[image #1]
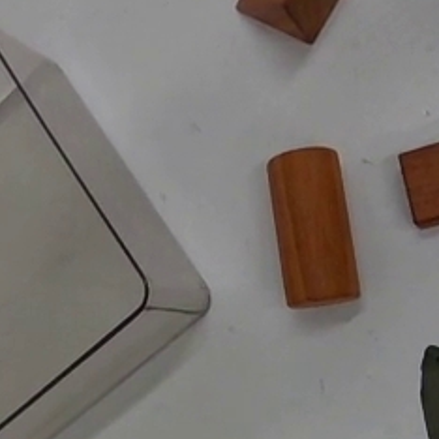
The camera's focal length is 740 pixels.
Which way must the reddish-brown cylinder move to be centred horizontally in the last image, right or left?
Left.
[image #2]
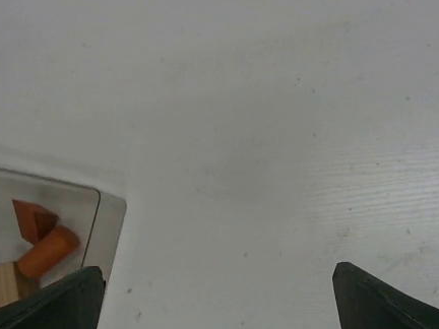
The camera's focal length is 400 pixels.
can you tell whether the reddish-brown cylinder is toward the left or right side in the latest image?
Left.
